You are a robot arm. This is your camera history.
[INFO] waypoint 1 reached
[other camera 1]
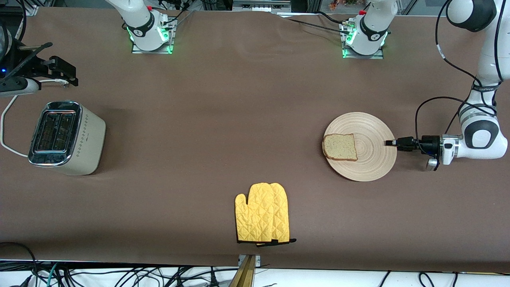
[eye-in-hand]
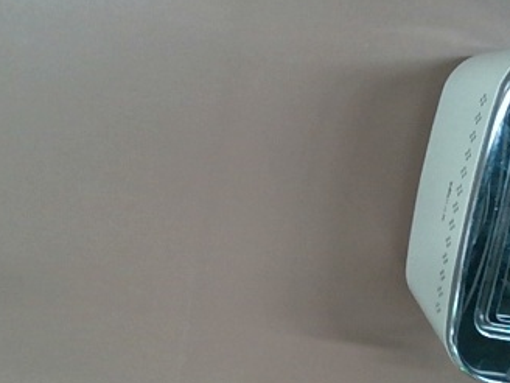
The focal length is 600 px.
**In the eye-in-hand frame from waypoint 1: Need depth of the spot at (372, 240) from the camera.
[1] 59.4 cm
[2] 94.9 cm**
[1] 59.4 cm

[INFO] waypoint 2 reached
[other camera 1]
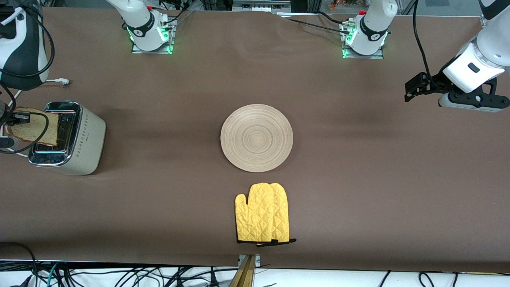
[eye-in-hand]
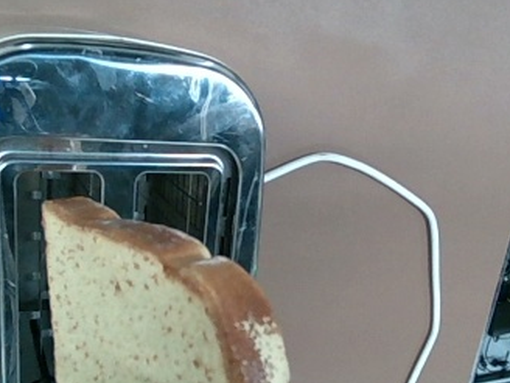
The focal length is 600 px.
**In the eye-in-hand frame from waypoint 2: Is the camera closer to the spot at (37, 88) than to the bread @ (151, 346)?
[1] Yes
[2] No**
[2] No

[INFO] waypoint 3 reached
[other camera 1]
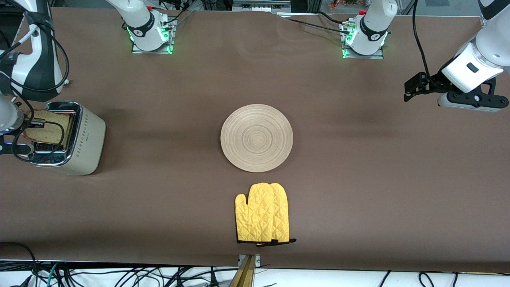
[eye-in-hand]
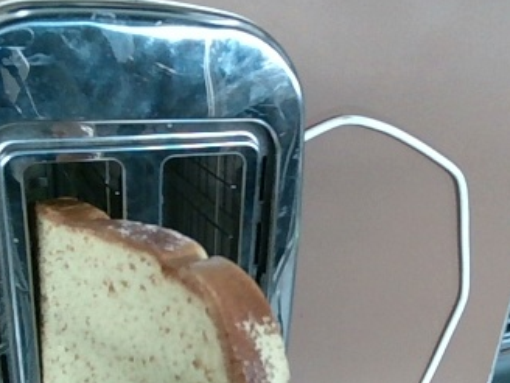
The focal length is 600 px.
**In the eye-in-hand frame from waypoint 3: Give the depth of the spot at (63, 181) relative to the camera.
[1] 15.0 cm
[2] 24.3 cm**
[2] 24.3 cm

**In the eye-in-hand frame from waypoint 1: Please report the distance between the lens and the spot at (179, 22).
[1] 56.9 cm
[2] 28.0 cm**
[1] 56.9 cm

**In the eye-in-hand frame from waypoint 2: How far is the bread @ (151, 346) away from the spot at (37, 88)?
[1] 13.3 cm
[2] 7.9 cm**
[1] 13.3 cm

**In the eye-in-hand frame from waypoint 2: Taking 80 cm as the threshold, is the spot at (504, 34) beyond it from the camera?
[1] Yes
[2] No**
[2] No

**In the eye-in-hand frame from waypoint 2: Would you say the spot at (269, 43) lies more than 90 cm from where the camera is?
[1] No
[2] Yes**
[1] No

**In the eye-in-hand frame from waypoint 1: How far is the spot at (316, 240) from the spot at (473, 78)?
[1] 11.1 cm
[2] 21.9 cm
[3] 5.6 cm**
[2] 21.9 cm

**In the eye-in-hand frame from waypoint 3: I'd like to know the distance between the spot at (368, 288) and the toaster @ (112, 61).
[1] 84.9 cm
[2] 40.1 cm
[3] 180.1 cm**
[2] 40.1 cm

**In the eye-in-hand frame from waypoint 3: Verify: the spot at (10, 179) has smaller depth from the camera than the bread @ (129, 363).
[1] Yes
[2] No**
[2] No

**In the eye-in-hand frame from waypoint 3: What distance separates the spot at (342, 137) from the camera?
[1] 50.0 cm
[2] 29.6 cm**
[1] 50.0 cm

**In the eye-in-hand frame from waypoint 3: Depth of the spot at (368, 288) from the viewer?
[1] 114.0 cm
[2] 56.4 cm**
[2] 56.4 cm

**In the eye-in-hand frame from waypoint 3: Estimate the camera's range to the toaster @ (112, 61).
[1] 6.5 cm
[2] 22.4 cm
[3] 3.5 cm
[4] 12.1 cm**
[2] 22.4 cm

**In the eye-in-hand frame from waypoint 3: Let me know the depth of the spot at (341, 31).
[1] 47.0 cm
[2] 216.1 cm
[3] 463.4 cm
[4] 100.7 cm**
[1] 47.0 cm

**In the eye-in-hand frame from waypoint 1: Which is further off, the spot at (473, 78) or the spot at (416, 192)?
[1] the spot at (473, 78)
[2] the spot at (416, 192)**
[2] the spot at (416, 192)

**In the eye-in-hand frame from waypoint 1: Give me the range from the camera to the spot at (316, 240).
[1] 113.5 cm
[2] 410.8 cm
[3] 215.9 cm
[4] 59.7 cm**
[4] 59.7 cm

